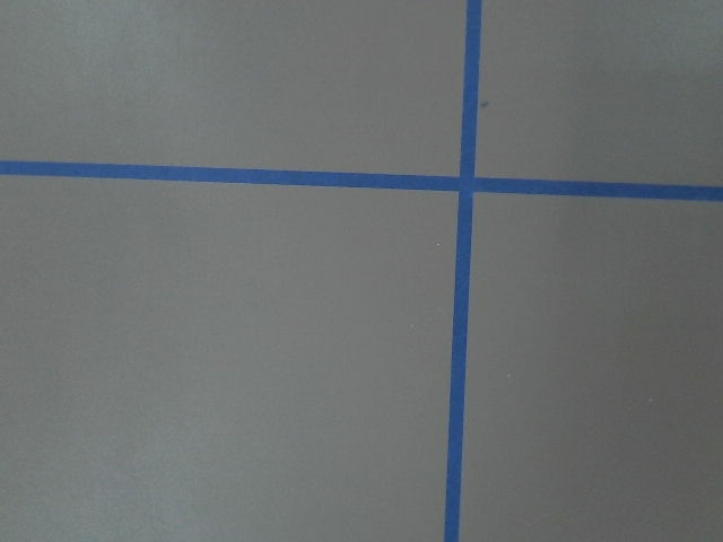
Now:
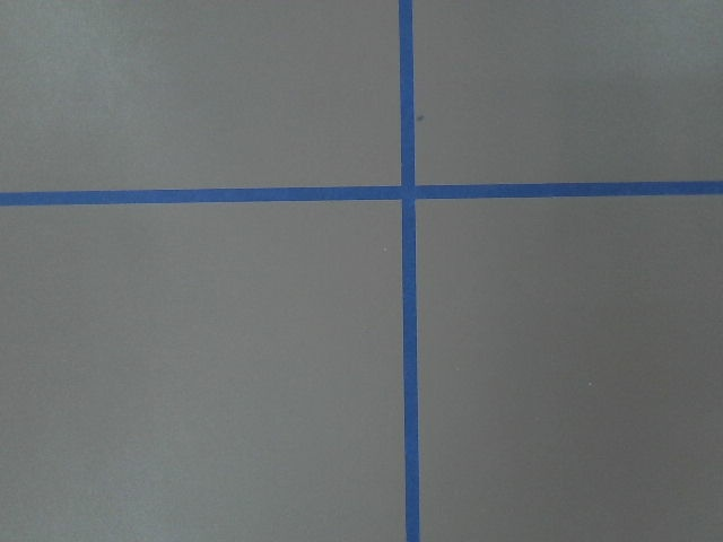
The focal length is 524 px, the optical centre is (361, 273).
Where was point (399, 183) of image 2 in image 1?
[457, 174]
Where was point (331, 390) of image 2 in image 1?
[372, 388]
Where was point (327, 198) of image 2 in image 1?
[378, 185]
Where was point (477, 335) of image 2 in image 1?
[530, 340]
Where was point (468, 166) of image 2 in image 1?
[532, 159]
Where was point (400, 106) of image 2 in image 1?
[463, 90]
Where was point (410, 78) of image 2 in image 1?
[476, 60]
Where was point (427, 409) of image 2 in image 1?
[472, 414]
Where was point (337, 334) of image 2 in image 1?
[381, 331]
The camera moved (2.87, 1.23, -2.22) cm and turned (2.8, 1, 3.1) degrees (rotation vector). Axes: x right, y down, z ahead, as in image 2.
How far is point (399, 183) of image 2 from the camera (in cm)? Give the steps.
In image 1: (457, 174)
Lens distortion: small
With the camera's turn undone = (457, 174) rotated by (-2.8, -1, -3.1) degrees = (442, 196)
Parallax in x = 442 - 399 = 43 px
Pixels from centre = 442 - 361 = 81 px
Depth = (focal length · move right - pixels from centre · move ahead) / parallax = (524 · 2.87 - 81 · (-2.22)) / 43 = (1503.88 - (-179.82)) / 43 = 1683.7 / 43 = 39.2 cm
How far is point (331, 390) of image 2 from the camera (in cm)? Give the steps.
In image 1: (372, 388)
Lens distortion: small
With the camera's turn undone = (372, 388) rotated by (-2.8, -1, -3.1) degrees = (370, 415)
Parallax in x = 370 - 331 = 39 px
Pixels from centre = 370 - 361 = 9 px
Depth = (focal length · move right - pixels from centre · move ahead) / parallax = (524 · 2.87 - 9 · (-2.22)) / 39 = (1503.88 - (-19.98)) / 39 = 1523.86 / 39 = 39.1 cm
